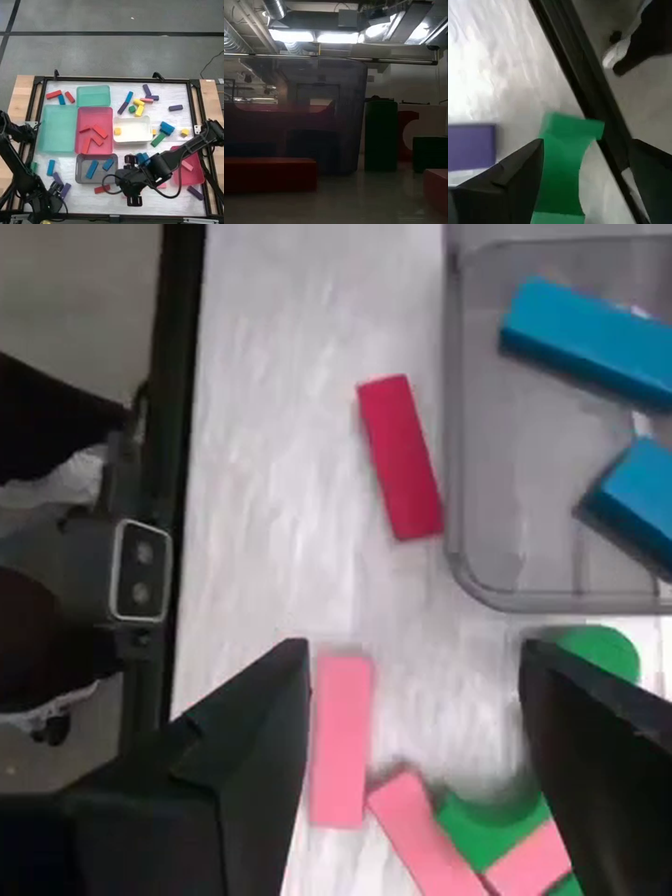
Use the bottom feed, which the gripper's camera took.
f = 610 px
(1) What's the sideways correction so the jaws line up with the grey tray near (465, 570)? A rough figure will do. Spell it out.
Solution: Right by four centimetres.
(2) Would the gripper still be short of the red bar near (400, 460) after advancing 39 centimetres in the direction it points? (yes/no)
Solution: No.
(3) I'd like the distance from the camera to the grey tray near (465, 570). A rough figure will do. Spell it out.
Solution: Twenty-eight centimetres.
